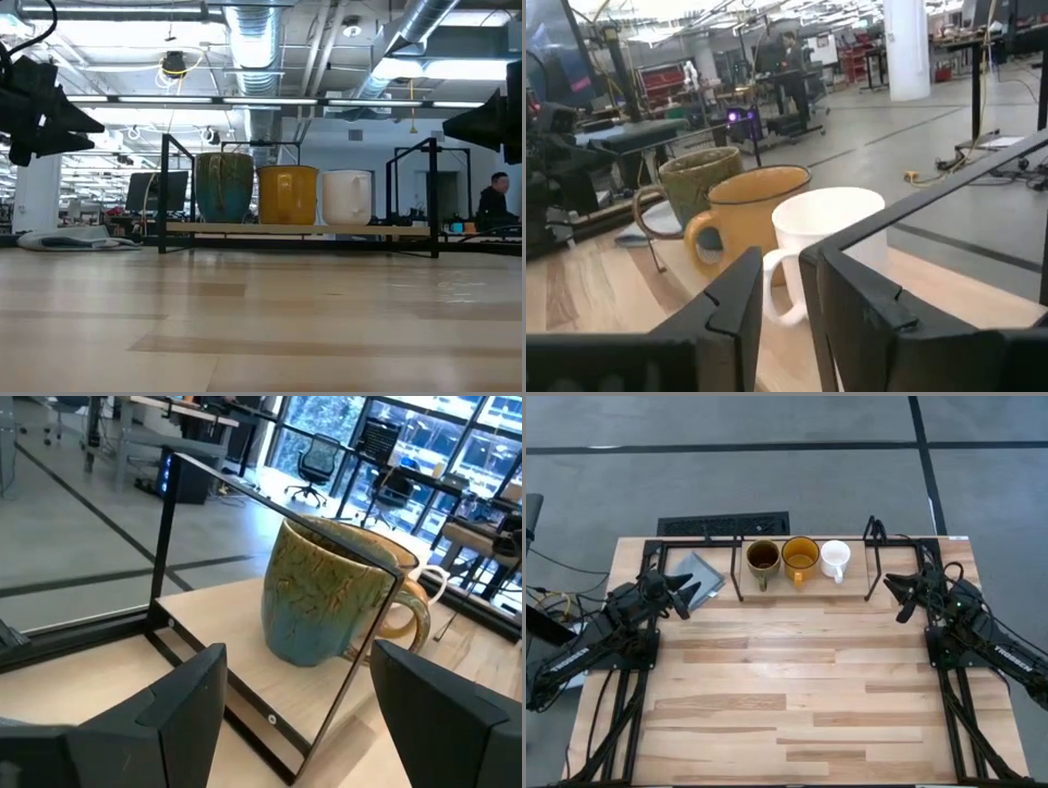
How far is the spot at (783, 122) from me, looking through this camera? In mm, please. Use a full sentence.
The distance from the camera to the spot at (783, 122) is 4956 mm.
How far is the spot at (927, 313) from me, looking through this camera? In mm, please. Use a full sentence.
The distance from the camera to the spot at (927, 313) is 66 mm.
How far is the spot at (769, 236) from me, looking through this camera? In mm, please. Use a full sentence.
The distance from the camera to the spot at (769, 236) is 331 mm.
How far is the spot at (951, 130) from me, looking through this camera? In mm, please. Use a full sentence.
The distance from the camera to the spot at (951, 130) is 4249 mm.
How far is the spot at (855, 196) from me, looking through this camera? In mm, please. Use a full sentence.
The distance from the camera to the spot at (855, 196) is 299 mm.
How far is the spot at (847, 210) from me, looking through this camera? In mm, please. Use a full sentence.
The distance from the camera to the spot at (847, 210) is 302 mm.
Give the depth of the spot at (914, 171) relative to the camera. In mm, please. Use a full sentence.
The spot at (914, 171) appears at a camera distance of 3203 mm.
